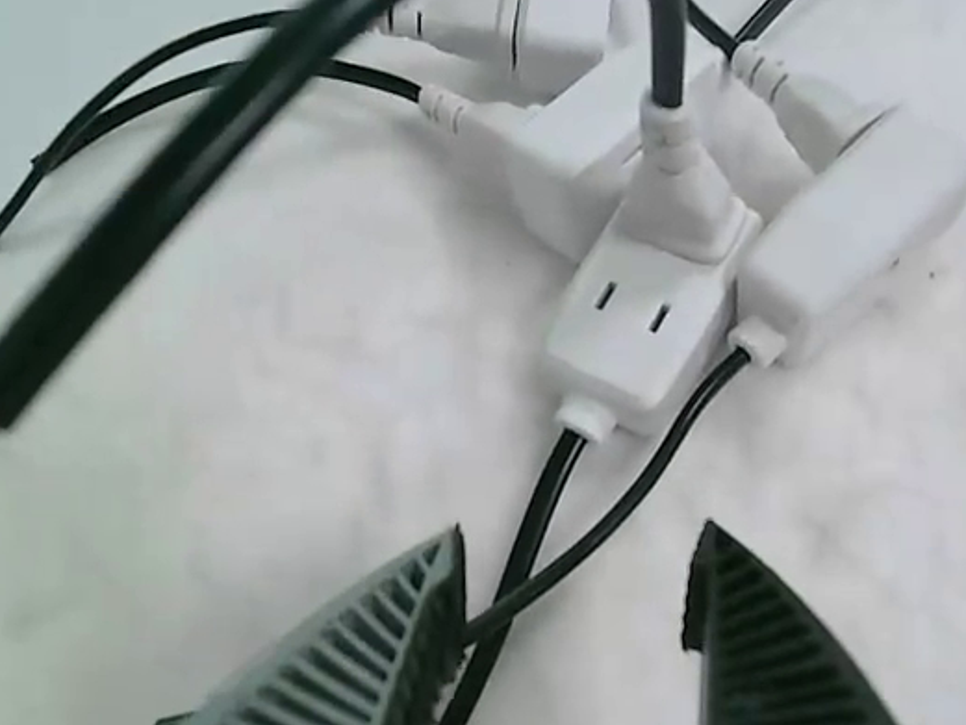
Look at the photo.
* **the white plug near (833, 253) longest dimension (inches):** 1.9
* **the white plug near (833, 253) observed depth (inches):** 5.6
